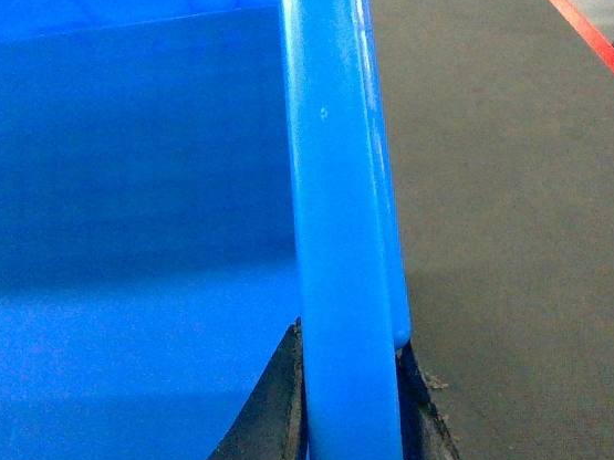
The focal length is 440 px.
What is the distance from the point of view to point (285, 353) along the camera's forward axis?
86 millimetres

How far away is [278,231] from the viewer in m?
0.252

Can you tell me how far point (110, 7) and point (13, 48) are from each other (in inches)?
2.79

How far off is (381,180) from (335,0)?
1.55 inches

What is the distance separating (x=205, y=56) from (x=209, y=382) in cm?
18.5

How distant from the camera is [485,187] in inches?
19.89

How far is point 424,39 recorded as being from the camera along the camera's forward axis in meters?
0.768

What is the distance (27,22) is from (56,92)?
0.041 m

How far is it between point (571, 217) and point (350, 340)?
47.1 cm

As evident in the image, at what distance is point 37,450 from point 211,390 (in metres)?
0.098

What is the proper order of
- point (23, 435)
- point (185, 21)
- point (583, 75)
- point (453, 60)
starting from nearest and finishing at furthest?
point (23, 435)
point (185, 21)
point (583, 75)
point (453, 60)

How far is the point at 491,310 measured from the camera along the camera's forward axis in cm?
39.6

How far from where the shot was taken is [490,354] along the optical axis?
1.209 feet

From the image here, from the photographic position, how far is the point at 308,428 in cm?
8.6

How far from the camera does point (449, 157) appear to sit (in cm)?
54.8

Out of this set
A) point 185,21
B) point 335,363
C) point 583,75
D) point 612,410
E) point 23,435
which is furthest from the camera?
point 583,75

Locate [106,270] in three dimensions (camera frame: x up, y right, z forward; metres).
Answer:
(-0.023, -0.115, 0.253)

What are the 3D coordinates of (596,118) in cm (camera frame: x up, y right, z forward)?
(14.2, 37.0, 56.8)

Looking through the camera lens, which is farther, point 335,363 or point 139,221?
point 139,221

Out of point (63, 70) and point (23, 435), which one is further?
point (63, 70)

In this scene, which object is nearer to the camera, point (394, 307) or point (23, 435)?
point (394, 307)

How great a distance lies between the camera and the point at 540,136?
1.826ft

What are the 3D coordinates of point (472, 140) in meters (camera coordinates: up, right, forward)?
(0.113, 0.211, 0.565)
